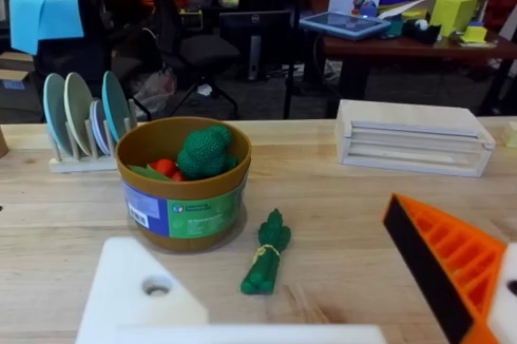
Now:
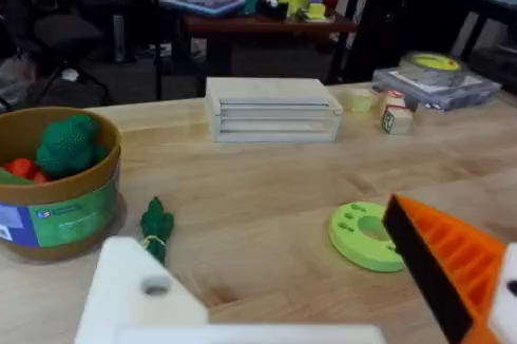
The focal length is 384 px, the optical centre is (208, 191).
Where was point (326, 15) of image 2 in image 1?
[487, 39]
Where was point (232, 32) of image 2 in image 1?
[372, 55]
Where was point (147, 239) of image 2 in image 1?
[263, 247]
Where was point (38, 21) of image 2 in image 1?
[184, 41]
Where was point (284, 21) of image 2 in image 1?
[433, 45]
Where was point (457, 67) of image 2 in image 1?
out of view
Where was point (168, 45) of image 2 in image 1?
[301, 66]
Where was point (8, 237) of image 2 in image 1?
[146, 225]
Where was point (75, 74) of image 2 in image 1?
[209, 89]
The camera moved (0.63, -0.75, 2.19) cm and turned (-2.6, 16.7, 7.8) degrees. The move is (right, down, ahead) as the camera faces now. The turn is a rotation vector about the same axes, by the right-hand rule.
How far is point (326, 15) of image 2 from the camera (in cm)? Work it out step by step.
Match in image 1: (487, 39)
Lens distortion: small
Corrected for the turn = (487, 39) rotated by (2.6, -16.7, -7.8) degrees = (326, 16)
Parallax in y = 16 - 15 = 1 px, too small to triangulate
Estimated depth ≈ 157.2 cm
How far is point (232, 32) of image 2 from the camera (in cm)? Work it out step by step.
Match in image 1: (372, 55)
Lens distortion: small
Corrected for the turn = (372, 55) rotated by (2.6, -16.7, -7.8) degrees = (234, 33)
Parallax in x = 234 - 232 = 2 px, too small to triangulate
Estimated depth ≈ 145.0 cm
